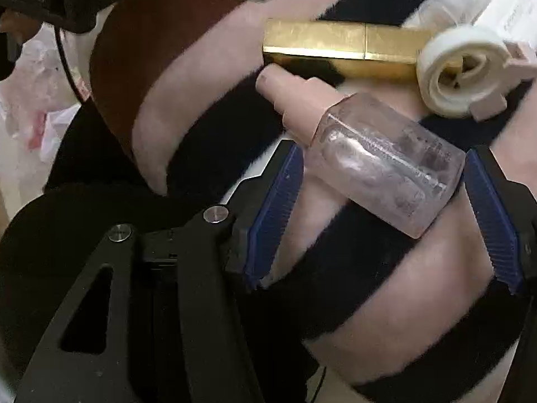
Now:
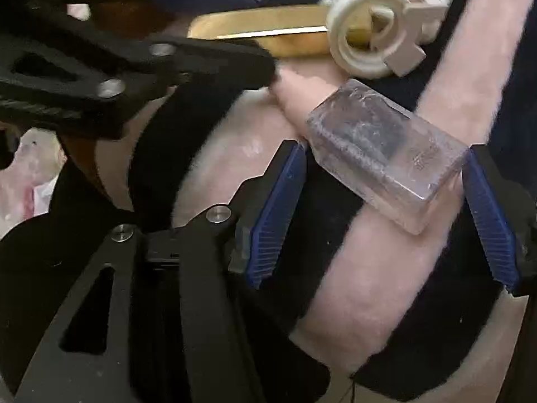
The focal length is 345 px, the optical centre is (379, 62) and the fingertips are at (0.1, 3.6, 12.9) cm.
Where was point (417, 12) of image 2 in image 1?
[516, 68]
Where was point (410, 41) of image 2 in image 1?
[499, 91]
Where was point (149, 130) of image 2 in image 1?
[199, 122]
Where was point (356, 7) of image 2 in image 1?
[458, 51]
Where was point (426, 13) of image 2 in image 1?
[524, 70]
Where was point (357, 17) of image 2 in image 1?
[453, 57]
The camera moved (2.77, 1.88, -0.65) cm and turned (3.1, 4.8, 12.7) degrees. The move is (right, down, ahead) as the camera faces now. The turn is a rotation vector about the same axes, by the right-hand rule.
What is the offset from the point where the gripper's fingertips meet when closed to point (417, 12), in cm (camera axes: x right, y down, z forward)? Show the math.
Same point in image 1: (516, 68)
Lens distortion: too large to triangulate
Depth ≈ 14.5 cm
Right of the camera = (x − centre x) × depth ÷ focal length = (417 − 379) × 14.5 ÷ 345 = 1.6 cm
Down from the camera = (y − centre y) × depth ÷ focal length = (12 − 62) × 14.5 ÷ 345 = -2.1 cm
From the fingertips = (right, down, depth) − fingertips = (1.6, -2.1, 14.5) − (0.1, 3.6, 12.9) = (1.5, -5.7, 1.6) cm
Between the fingers? no
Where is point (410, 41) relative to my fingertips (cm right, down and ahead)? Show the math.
Same point in image 1: (499, 91)
Lens distortion: too large to triangulate
Depth ≈ 14.9 cm
Right of the camera = (x − centre x) × depth ÷ focal length = (410 − 379) × 14.9 ÷ 345 = 1.3 cm
Down from the camera = (y − centre y) × depth ÷ focal length = (41 − 62) × 14.9 ÷ 345 = -0.9 cm
From the fingertips = (right, down, depth) − fingertips = (1.3, -0.9, 14.9) − (0.1, 3.6, 12.9) = (1.2, -4.5, 2.0) cm
Between the fingers? no
